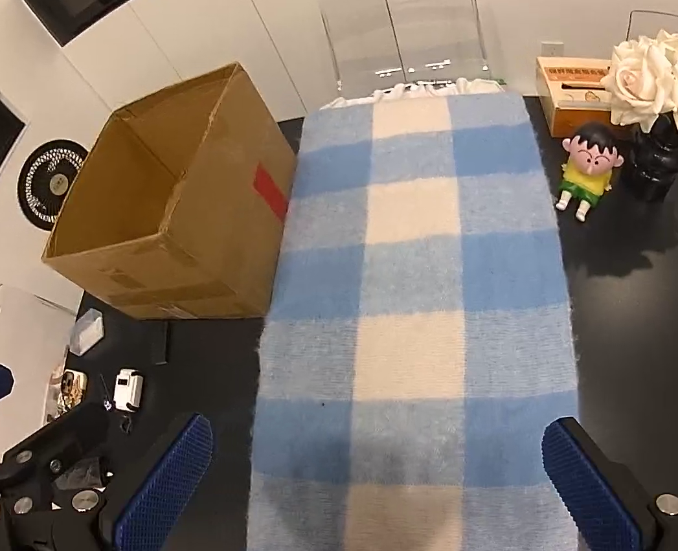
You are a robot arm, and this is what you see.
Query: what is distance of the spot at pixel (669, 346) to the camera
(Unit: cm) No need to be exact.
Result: 35 cm.
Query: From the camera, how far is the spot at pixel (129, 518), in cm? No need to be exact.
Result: 7 cm.
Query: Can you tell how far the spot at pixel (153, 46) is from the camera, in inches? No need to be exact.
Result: 49 in.
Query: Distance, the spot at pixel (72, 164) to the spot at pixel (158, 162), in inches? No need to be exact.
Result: 15 in.
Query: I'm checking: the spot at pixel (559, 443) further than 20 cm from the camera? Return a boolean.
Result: False
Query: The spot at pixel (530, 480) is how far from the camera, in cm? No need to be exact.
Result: 35 cm.
